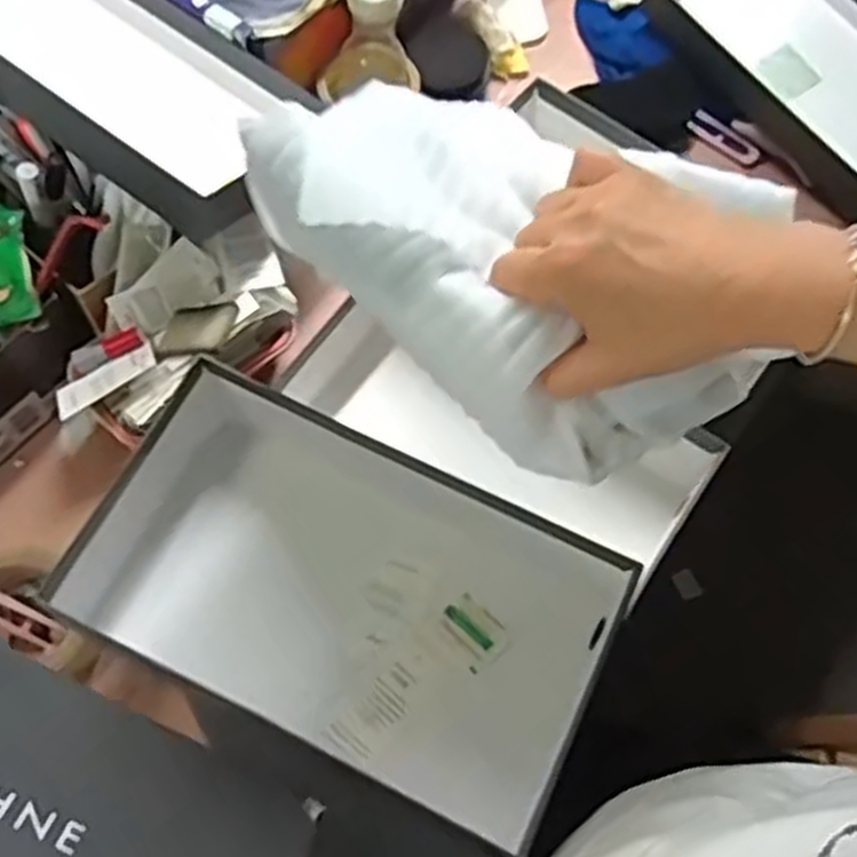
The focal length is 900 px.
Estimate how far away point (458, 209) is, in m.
0.390
